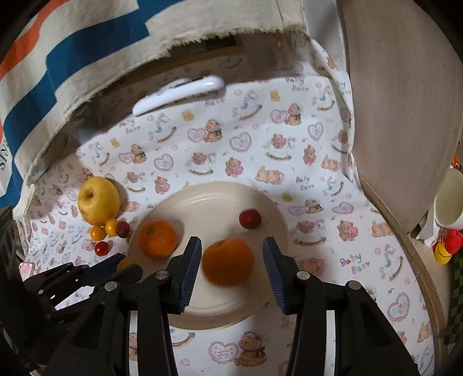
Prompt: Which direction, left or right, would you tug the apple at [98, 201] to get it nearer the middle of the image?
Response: right

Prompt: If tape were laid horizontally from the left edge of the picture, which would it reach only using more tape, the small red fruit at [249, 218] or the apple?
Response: the small red fruit

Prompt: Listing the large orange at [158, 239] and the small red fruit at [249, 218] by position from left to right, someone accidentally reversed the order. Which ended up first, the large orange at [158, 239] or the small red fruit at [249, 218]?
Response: the small red fruit

